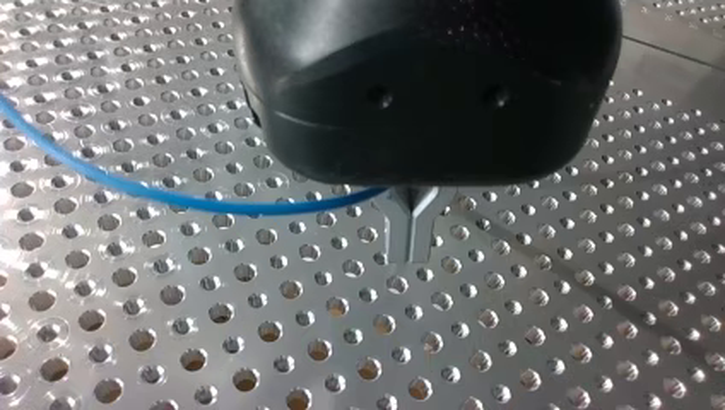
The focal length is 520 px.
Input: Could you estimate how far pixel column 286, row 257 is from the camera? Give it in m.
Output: Its depth is about 0.220m.
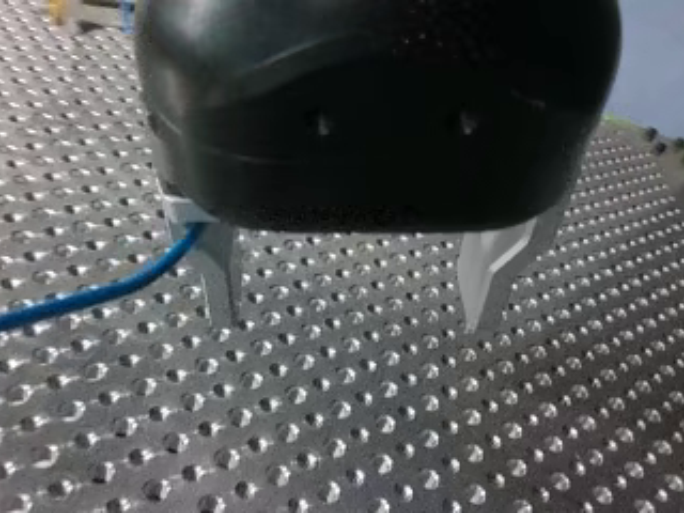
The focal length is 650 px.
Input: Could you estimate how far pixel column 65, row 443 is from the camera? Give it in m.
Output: Its depth is about 0.223m.
